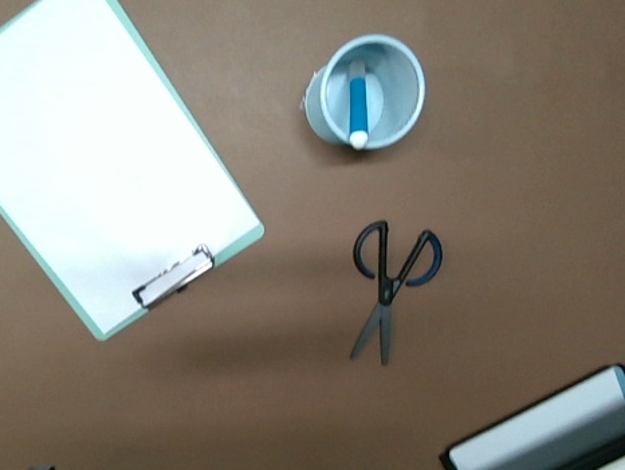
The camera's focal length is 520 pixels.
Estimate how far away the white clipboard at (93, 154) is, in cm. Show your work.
Physical span ~ 30.8 cm
Endpoints: (0, 28), (187, 282)
Apparent span = sqrt((187 - 0)**2 + (282 - 28)**2) = 315 px
Depth = focal length * physical span / apparent span = 520 * 30.8 / 315 = 50.8 cm
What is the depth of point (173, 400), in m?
0.596
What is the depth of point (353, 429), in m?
0.614
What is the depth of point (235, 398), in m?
0.599
